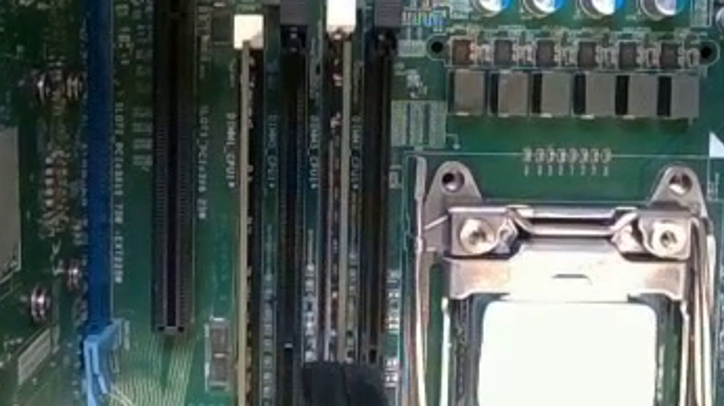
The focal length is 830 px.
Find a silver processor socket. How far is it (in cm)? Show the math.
Location: (563, 344)
Opposite edges: (406, 327), (709, 333)
Span in the image = √((709 - 406)² + (333 - 327)²) = 303 px
Real span ≈ 7.5 cm
Distance from the camera = focal length · real span / span in the image = 830 · 7.5 / 303 = 20.5 cm
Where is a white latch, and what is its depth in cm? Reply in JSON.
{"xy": [340, 9], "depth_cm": 18.1}
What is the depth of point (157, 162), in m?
0.200
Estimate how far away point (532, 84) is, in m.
0.196
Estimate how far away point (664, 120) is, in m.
0.200
